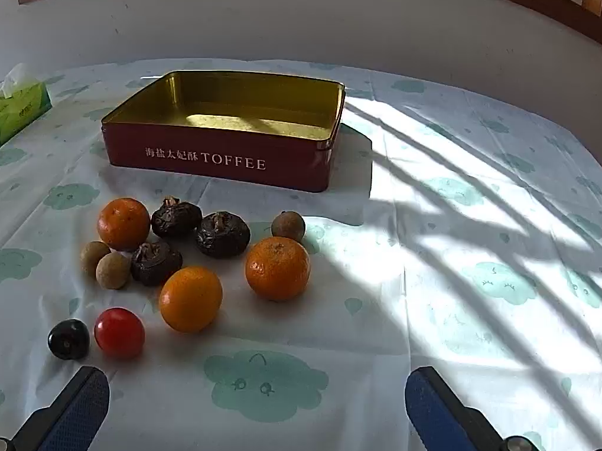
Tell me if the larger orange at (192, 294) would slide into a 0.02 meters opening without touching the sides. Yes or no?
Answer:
No.
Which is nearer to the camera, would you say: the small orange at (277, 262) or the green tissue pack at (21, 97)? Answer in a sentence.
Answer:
The small orange at (277, 262) and the green tissue pack at (21, 97) differ in depth, and the closer of them is the small orange.
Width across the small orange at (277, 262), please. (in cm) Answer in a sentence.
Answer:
The real width of the small orange at (277, 262) is roughly 4.1 centimeters.
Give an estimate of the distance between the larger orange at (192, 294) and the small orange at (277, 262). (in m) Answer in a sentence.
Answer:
As the crow flies, the larger orange at (192, 294) to the small orange at (277, 262) is 0.055 meters.
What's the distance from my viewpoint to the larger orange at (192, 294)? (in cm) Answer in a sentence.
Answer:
The larger orange at (192, 294) has a depth from the camera of 20.4 centimeters.
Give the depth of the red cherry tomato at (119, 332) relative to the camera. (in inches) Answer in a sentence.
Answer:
The depth of the red cherry tomato at (119, 332) is 7.6 inches.
